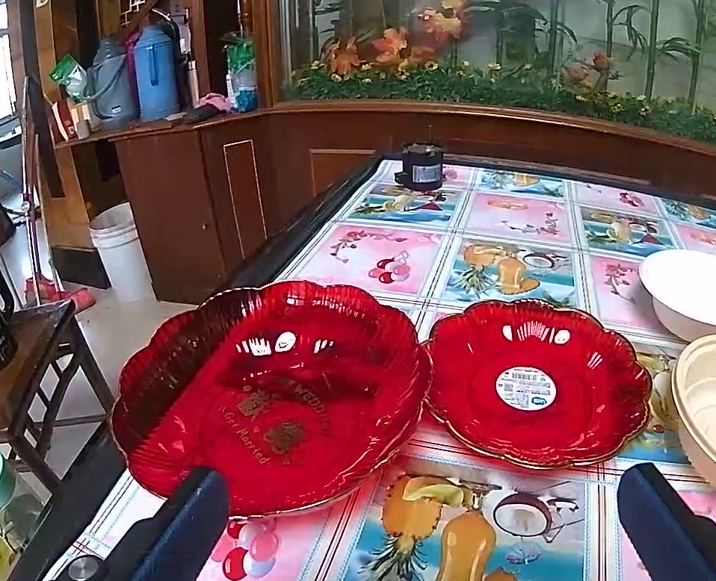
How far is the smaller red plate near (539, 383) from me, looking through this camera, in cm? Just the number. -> 31
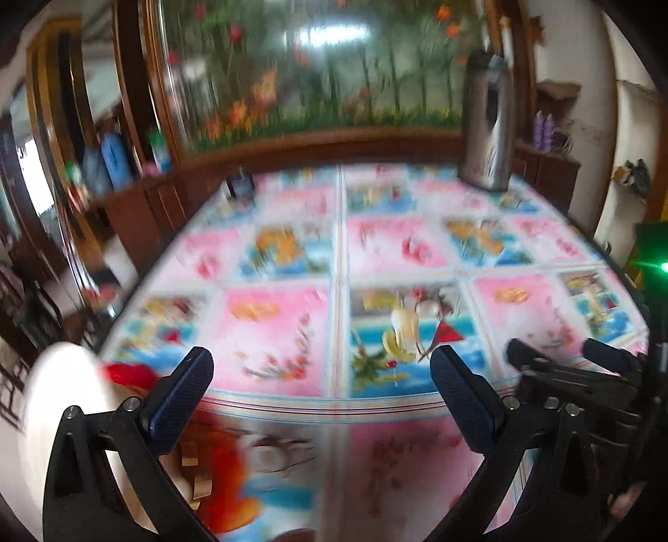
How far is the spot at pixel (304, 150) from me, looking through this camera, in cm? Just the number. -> 117
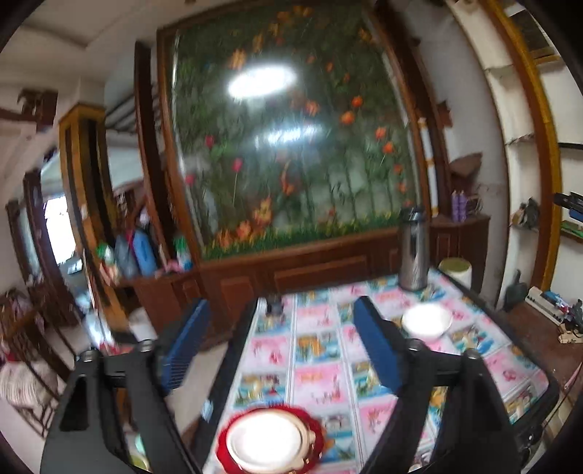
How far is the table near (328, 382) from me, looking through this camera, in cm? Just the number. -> 46
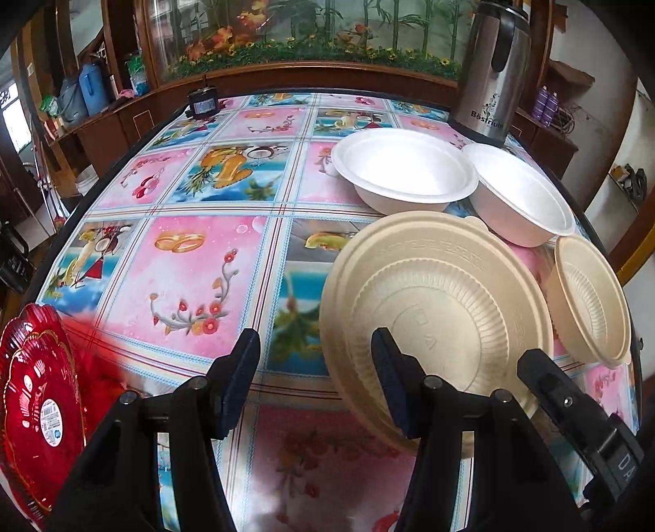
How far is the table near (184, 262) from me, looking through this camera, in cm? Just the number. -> 19
